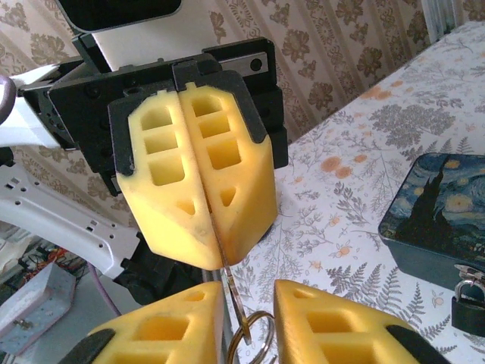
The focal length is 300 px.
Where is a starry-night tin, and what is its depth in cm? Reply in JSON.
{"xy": [432, 227], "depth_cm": 28.7}
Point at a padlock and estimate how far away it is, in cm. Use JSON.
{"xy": [467, 311], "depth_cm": 26.5}
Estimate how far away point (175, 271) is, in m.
0.474
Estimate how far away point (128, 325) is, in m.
0.066
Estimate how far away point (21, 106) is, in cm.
23.5
